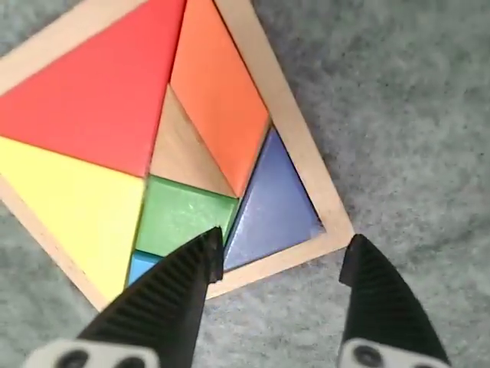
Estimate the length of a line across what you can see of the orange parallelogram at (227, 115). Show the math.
Real size ≈ 5.5 cm
Edges: (182, 24), (252, 165)
Apparent size = √((252 − 182)² + (165 − 24)²) = 157 px
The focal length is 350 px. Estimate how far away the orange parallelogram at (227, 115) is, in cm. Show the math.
Depth = focal length × real size / apparent size = 350 × 5.5 / 157 = 12.3 cm
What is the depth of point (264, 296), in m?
0.172
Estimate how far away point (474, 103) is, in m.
0.123
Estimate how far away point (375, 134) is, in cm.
13.1
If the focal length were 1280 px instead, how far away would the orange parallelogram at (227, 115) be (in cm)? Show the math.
Depth = focal length × real size / apparent size = 1280 × 5.5 / 157 = 44.8 cm
